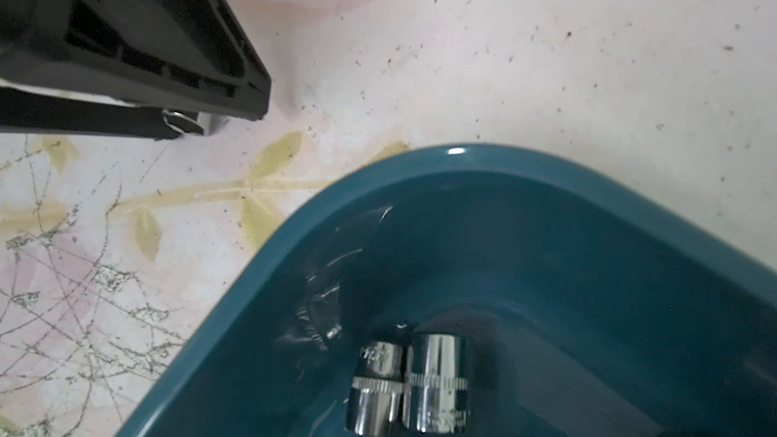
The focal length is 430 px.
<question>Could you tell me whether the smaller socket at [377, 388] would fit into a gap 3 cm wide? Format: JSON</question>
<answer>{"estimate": true}</answer>
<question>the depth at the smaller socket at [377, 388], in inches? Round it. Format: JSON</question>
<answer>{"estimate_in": 5}</answer>
